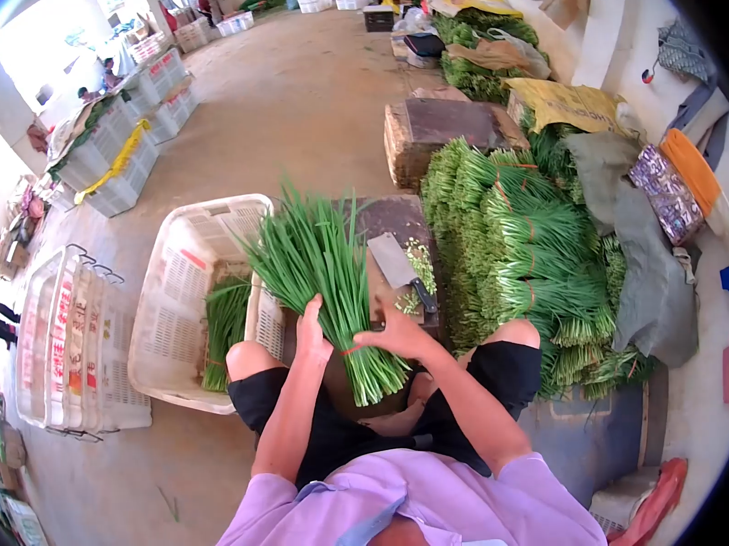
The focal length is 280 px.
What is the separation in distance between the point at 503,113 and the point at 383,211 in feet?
3.012

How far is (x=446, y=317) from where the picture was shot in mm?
983

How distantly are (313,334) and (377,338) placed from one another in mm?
117

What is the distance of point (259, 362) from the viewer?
52.2 centimetres

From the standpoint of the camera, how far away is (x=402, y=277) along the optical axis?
751mm

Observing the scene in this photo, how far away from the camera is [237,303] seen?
96.2 centimetres

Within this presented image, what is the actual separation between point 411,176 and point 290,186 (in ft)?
2.548

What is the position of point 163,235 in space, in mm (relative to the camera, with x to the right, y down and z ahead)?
(-736, -143, 827)

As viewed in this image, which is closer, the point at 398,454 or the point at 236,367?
the point at 398,454

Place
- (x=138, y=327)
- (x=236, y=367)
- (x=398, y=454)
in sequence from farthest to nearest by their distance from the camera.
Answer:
1. (x=138, y=327)
2. (x=236, y=367)
3. (x=398, y=454)

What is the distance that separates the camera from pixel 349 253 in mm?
521

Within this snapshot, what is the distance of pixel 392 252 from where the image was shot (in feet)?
2.619

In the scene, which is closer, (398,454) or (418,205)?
(398,454)

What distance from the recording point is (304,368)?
1.560ft

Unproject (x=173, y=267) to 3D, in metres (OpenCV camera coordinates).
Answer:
(-0.721, -0.021, 0.882)

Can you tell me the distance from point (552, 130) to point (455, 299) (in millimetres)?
875

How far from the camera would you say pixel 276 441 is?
407mm

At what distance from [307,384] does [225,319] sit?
62.1cm

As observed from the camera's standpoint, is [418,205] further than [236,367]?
Yes

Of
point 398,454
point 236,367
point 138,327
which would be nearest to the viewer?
point 398,454

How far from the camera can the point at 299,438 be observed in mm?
422

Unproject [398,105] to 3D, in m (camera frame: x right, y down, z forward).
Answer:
(0.168, -0.761, 1.106)

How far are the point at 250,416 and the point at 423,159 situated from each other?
1.098 meters
